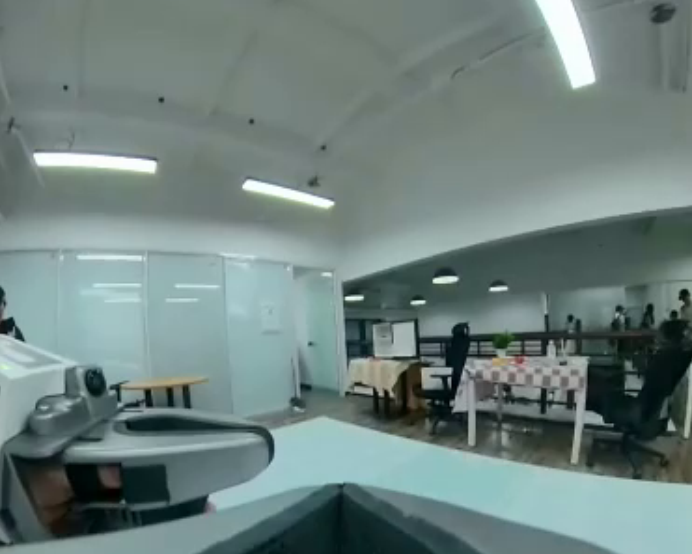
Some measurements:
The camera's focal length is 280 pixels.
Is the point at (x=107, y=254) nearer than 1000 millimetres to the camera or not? No.
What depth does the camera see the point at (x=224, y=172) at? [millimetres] Depth: 3977 millimetres.
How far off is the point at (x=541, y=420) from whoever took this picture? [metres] Depth: 2.376 metres.
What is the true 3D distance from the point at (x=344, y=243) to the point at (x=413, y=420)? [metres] 3.262 metres or so.
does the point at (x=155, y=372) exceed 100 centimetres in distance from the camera Yes.
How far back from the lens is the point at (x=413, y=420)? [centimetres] Roughly 290.4 centimetres.
